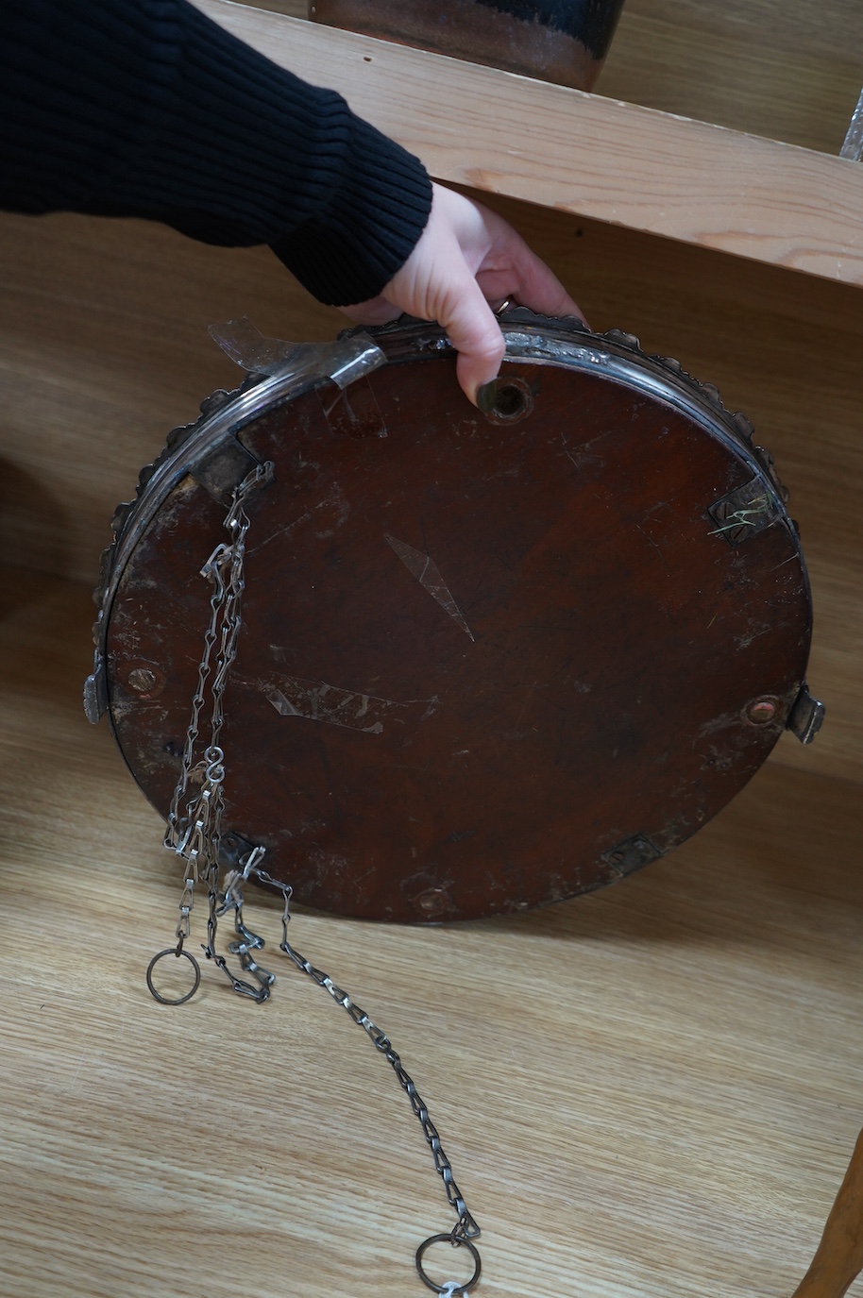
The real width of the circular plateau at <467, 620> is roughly 32.0 cm.
